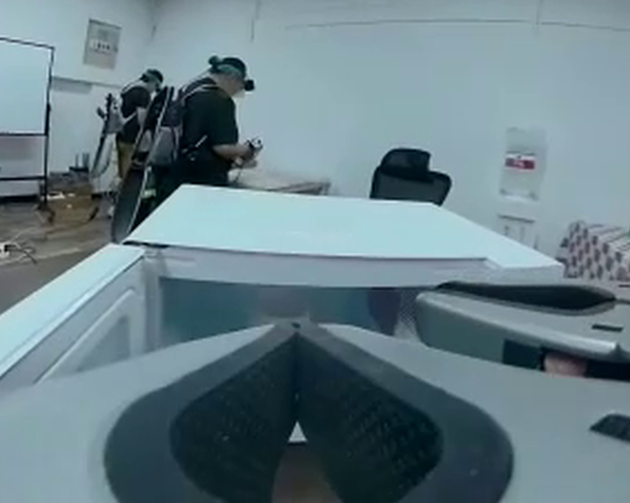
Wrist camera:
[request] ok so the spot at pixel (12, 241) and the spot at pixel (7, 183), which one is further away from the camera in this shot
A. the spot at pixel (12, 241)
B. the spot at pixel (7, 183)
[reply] B
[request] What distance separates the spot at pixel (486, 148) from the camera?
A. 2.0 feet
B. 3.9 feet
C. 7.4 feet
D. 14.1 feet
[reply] C
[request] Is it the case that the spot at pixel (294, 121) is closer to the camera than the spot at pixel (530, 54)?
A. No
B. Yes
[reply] A
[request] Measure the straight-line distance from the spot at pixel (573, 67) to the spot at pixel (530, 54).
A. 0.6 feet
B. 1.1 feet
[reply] B
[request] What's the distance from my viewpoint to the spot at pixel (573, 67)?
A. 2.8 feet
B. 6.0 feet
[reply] B
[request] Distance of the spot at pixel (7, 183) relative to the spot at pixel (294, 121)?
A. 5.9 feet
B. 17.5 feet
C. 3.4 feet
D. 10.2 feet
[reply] D
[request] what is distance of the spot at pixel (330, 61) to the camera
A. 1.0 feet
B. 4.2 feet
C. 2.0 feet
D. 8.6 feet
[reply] D
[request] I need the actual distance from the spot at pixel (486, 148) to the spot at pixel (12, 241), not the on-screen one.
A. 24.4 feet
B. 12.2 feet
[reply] B
